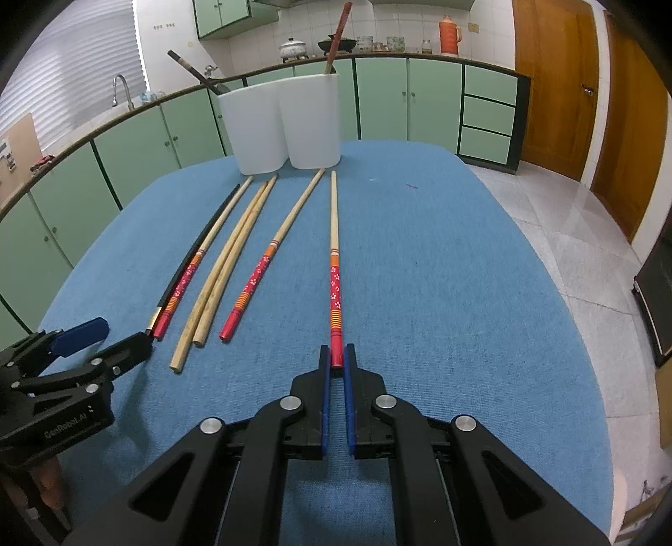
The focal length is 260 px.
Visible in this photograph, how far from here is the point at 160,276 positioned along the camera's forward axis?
0.190 metres

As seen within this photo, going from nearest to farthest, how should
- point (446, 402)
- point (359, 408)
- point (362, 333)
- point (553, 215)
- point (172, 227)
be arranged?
1. point (359, 408)
2. point (446, 402)
3. point (362, 333)
4. point (172, 227)
5. point (553, 215)

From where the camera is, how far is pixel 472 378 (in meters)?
0.111

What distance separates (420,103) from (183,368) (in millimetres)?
1869

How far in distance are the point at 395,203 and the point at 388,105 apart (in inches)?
66.89

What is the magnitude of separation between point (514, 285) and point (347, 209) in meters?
0.153

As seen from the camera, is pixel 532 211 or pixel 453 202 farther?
pixel 532 211

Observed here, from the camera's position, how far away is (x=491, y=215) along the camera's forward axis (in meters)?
0.207

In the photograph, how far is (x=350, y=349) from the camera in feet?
0.376

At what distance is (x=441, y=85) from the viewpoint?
3.887ft

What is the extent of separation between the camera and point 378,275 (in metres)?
0.165

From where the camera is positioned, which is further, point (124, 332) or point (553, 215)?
point (553, 215)

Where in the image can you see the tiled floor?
(587,235)

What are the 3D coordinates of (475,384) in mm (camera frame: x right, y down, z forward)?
(69, 49, 108)

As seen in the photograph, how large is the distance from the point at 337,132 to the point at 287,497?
338mm

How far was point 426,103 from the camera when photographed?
1.326 m

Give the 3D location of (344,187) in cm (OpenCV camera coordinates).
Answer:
(0.8, -10.4, 25.6)

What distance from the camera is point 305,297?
0.158 metres
